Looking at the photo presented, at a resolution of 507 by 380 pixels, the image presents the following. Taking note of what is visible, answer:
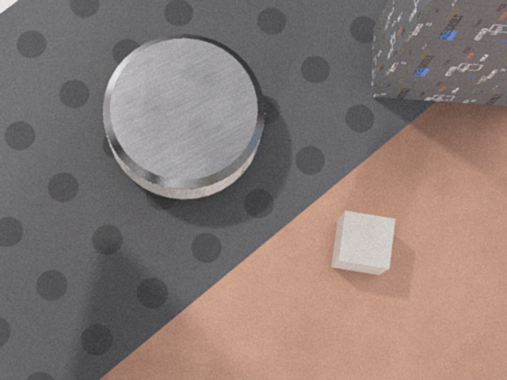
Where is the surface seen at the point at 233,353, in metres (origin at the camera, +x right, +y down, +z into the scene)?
(-0.011, 0.087, 0.493)

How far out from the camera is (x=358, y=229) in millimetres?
484

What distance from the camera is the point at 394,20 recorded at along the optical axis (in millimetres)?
472

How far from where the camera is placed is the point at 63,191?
50.5cm

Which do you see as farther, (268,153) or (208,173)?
(268,153)

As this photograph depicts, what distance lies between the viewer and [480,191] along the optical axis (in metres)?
0.520

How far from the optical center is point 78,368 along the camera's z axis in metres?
0.486

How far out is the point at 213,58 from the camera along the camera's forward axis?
1.606 ft

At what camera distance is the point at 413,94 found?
51.9 centimetres

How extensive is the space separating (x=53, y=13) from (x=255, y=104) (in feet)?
0.439

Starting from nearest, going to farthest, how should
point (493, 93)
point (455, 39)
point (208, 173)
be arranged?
point (455, 39), point (208, 173), point (493, 93)

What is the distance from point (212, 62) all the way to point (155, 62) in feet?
0.098

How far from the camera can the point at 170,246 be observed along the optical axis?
19.79 inches

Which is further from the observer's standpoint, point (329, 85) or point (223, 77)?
point (329, 85)

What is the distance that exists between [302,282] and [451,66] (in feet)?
0.456

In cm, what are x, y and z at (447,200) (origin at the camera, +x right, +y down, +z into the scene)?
(10.8, 0.6, 51.8)

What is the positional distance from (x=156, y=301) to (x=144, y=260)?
2.3 cm
